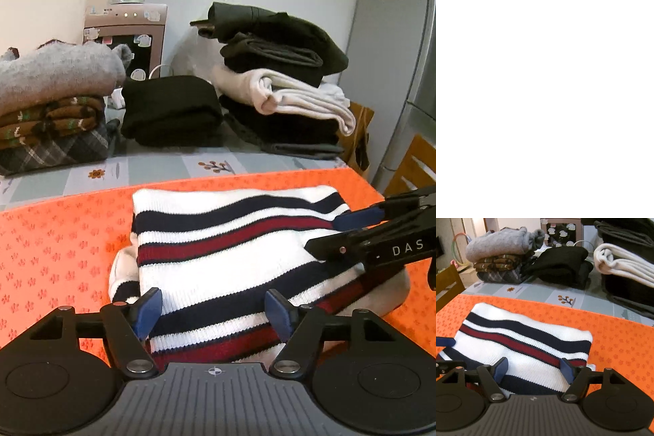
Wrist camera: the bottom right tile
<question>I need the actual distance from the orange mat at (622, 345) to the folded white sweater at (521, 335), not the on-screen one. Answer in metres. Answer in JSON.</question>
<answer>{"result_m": 0.214}</answer>
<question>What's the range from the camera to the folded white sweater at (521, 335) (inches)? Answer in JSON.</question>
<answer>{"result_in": 7.2}</answer>
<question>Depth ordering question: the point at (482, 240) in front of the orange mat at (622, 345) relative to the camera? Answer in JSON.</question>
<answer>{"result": false}</answer>
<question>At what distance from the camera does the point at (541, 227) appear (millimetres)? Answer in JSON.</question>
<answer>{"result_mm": 637}</answer>
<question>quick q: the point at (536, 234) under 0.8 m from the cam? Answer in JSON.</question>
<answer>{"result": true}</answer>
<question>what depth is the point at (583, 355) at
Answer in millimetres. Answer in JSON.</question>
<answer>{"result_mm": 143}</answer>
